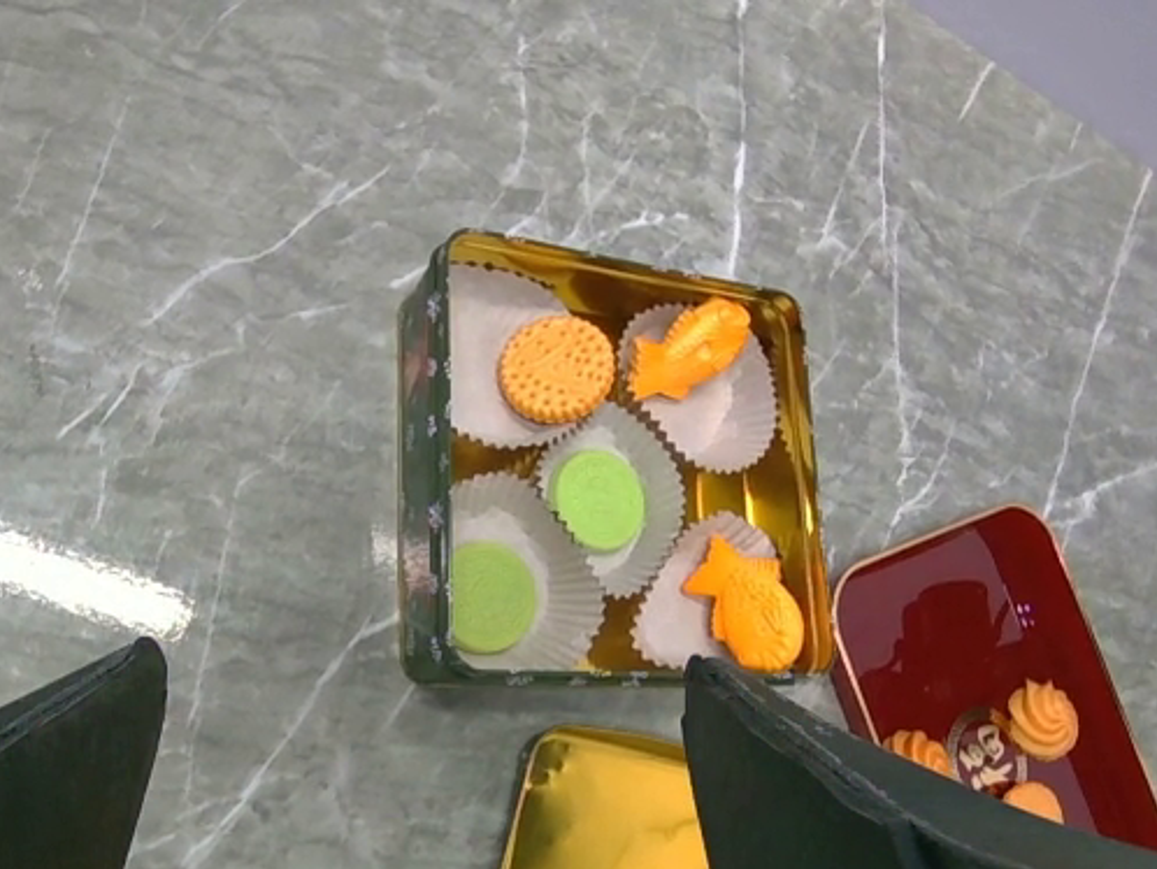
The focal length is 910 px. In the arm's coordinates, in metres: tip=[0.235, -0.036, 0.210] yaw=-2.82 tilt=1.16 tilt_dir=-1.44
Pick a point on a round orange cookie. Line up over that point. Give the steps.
Round orange cookie: pixel (556, 372)
Spot straight below the gripper: (230, 730)
Error right in the picture: about 0.119 m
Error up in the picture: about 0.149 m
Picture right, in the arm's axes = (cos(yaw), sin(yaw)) = (cos(-2.82), sin(-2.82)) = (-0.949, -0.316)
Picture up, in the arm's axes = (-sin(yaw), cos(yaw)) = (0.316, -0.949)
Move = error right * picture right + error up * picture up = 0.119 * (-0.949, -0.316) + 0.149 * (0.316, -0.949) = (-0.066, -0.179) m
Target = tip + move = (0.235, -0.036) + (-0.066, -0.179) = (0.169, -0.215) m
Length of the move = sqrt((-0.066)^2 + (-0.179)^2) = 0.191 m
Lined up before the move (within 0.02 m)? 0.191 >= 0.02, so no
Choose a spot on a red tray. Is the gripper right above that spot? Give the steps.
Red tray: pixel (963, 614)
Spot straight below the gripper: (230, 730)
Error right in the picture: about 0.368 m
Error up in the picture: about 0.069 m
Picture right, in the arm's axes = (cos(yaw), sin(yaw)) = (cos(-2.82), sin(-2.82)) = (-0.949, -0.316)
Picture up, in the arm's axes = (-sin(yaw), cos(yaw)) = (0.316, -0.949)
Move = error right * picture right + error up * picture up = 0.368 * (-0.949, -0.316) + 0.069 * (0.316, -0.949) = (-0.327, -0.182) m
Target = tip + move = (0.235, -0.036) + (-0.327, -0.182) = (-0.092, -0.218) m
Length of the move = sqrt((-0.327)^2 + (-0.182)^2) = 0.374 m
Lined up (within 0.02 m)? 0.374 >= 0.02, so no
